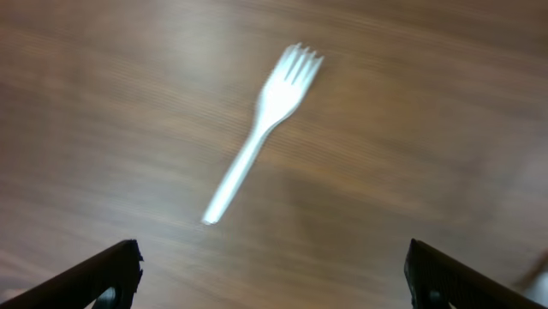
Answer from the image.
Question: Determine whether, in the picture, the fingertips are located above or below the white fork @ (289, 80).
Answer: below

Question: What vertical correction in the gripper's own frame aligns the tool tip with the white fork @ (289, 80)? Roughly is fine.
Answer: up: 28 mm

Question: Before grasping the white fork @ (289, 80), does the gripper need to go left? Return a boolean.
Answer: false

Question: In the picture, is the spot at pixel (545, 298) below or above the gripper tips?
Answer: below

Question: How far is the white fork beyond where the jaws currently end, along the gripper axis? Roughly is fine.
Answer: 155 mm

